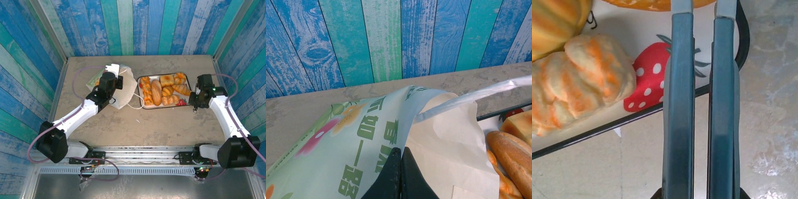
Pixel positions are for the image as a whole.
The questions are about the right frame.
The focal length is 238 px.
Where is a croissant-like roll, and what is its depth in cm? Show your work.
Position in the image: (569, 81)
Opposite edges: (551, 54), (584, 118)
Apparent size = √((584 − 551)² + (118 − 54)²) = 72 px
Real size ≈ 5.6 cm
Distance = focal length × real size / apparent size = 238 × 5.6 / 72 = 18.5 cm
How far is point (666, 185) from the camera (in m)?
0.08
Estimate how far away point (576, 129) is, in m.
0.23
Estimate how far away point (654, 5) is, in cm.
18.1
